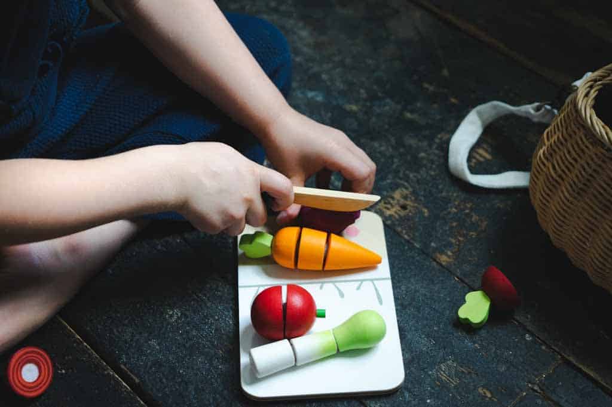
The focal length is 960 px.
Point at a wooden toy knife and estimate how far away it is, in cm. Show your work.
Location: (333, 199)
Endpoints: (294, 196), (378, 201)
Span in pixels = √((378 − 294)² + (201 − 196)²) = 84 px
Physical span ≈ 7.7 cm
Depth = focal length × physical span ÷ span in pixels = 960 × 7.7 ÷ 84 = 88.0 cm
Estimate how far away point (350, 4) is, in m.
1.211
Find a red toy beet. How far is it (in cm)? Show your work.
Location: (287, 319)
Endpoints: (251, 316), (324, 310)
Span in pixels = √((324 − 251)² + (316 − 310)²) = 73 px
Physical span ≈ 6.5 cm
Depth = focal length × physical span ÷ span in pixels = 960 × 6.5 ÷ 73 = 85.5 cm
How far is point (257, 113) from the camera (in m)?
0.913
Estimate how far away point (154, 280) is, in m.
0.928
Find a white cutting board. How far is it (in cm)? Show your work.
Location: (339, 310)
Endpoints: (291, 398), (376, 214)
Span in pixels = √((376 − 291)² + (398 − 214)²) = 203 px
Physical span ≈ 18.7 cm
Depth = focal length × physical span ÷ span in pixels = 960 × 18.7 ÷ 203 = 88.4 cm
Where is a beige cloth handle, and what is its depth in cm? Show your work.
Location: (477, 129)
Endpoints: (453, 175), (589, 72)
Span in pixels = √((589 − 453)² + (175 − 72)²) = 171 px
Physical span ≈ 18.5 cm
Depth = focal length × physical span ÷ span in pixels = 960 × 18.5 ÷ 171 = 103.9 cm
